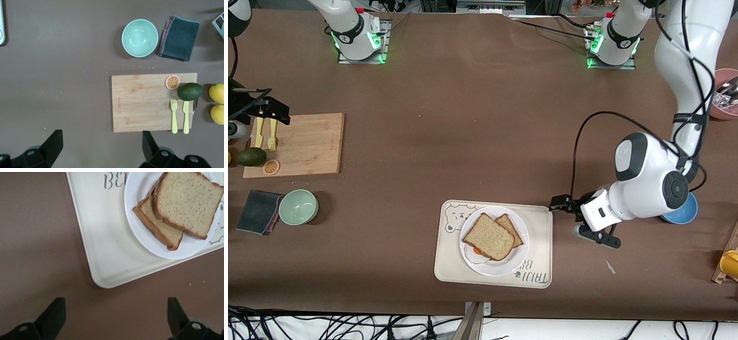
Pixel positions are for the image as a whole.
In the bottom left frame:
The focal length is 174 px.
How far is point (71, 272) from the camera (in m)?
0.30
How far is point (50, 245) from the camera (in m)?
0.29
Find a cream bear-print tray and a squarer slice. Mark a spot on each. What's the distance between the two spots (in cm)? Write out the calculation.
Cream bear-print tray: at (103, 238), depth: about 32.4 cm
Squarer slice: at (157, 222), depth: about 32.2 cm
Gap across the image: about 10.5 cm
Depth gap = 32.4 - 32.2 = 0.2 cm
Distance = sqrt(gap across the image^2 + depth gap^2) = sqrt(10.5^2 + 0.2^2) = 10.5 cm
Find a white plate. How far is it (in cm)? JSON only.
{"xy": [140, 184], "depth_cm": 32.9}
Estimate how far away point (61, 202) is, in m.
0.30
